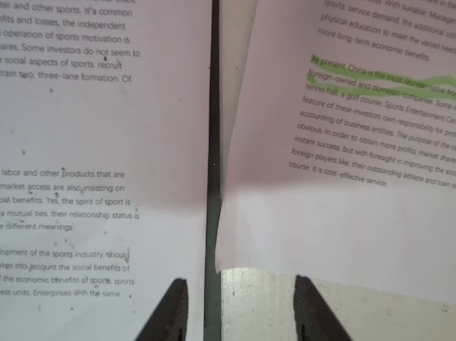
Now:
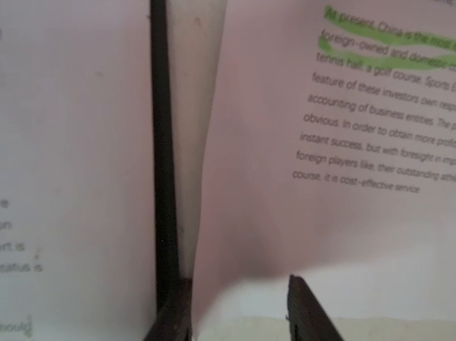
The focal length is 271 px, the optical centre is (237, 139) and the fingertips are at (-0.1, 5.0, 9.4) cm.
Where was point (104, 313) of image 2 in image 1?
[173, 252]
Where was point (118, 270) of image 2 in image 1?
[184, 222]
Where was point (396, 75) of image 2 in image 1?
[363, 99]
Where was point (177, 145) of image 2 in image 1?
[221, 144]
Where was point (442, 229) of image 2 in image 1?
[408, 217]
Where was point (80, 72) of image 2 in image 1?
[170, 100]
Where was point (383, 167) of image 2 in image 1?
[356, 164]
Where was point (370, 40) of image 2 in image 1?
[343, 76]
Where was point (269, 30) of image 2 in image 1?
[274, 70]
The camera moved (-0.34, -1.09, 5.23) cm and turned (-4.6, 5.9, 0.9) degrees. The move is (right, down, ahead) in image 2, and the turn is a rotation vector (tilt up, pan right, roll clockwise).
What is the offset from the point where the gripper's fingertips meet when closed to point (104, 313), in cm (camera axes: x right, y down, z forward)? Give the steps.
Match in image 1: (173, 252)
Lens distortion: small
Corrected for the turn = (173, 252) rotated by (4.6, -5.9, -0.9) degrees = (147, 231)
Parallax in y = 231 − 313 = -82 px
Pixels from centre = 231 − 139 = 92 px
Depth = (focal length × move down − pixels from centre × move ahead) / parallax = (271 × (-1.09) − 92 × 5.23) / (-82) = (-295.39 − 481.16) / (-82) = -776.55 / (-82) = 9.5 cm
Right of the camera ≈ -4.6 cm
Down from the camera ≈ 5.7 cm
Offset = (right, down, depth) − fingertips = (-4.6, 5.7, 9.5) − (-0.1, 5.0, 9.4) = (-4.5, 0.7, 0.1) cm
Between the fingers? maybe
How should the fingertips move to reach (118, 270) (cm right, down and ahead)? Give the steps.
Match in image 1: (184, 222)
Lens distortion: small
Corrected for the turn = (184, 222) rotated by (4.6, -5.9, -0.9) degrees = (157, 202)
Parallax in y = 202 − 270 = -68 px
Pixels from centre = 202 − 139 = 63 px
Depth = (focal length × move down − pixels from centre × move ahead) / parallax = (271 × (-1.09) − 63 × 5.23) / (-68) = (-295.39 − 329.49) / (-68) = -624.88 / (-68) = 9.2 cm
Right of the camera ≈ -4.0 cm
Down from the camera ≈ 4.2 cm
Offset = (right, down, depth) − fingertips = (-4.0, 4.2, 9.2) − (-0.1, 5.0, 9.4) = (-3.9, -0.8, -0.2) cm
Between the fingers? maybe
